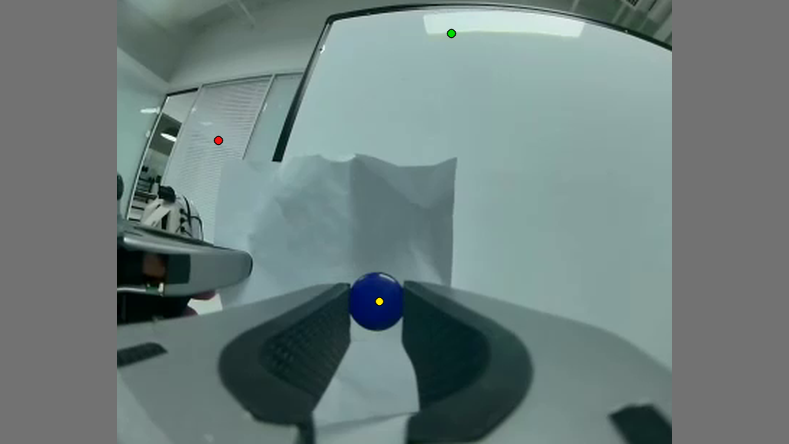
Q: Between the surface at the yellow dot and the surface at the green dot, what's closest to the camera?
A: the surface at the yellow dot
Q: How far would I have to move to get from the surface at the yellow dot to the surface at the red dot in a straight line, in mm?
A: 2068 mm
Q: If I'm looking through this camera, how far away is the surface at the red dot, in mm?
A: 1405 mm
